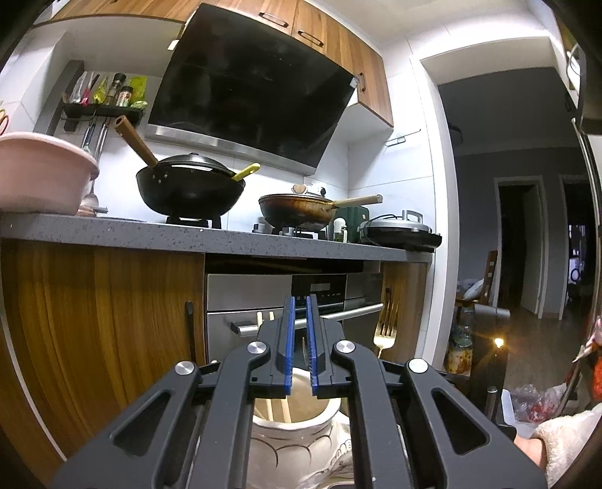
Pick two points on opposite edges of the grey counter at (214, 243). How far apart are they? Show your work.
Actual span ~ 4.3 cm
Opposite edges: (214, 253), (216, 229)
Apparent span = sqrt((216 - 214)**2 + (253 - 229)**2) = 24 px
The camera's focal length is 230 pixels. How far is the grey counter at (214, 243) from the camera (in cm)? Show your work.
Depth = focal length * actual span / apparent span = 230 * 4.3 / 24 = 41.2 cm
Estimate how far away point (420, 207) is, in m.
1.080
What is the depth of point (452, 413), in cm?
4.5
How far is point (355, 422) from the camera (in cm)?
5.0
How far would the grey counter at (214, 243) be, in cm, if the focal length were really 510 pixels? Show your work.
Depth = focal length * actual span / apparent span = 510 * 4.3 / 24 = 91.4 cm
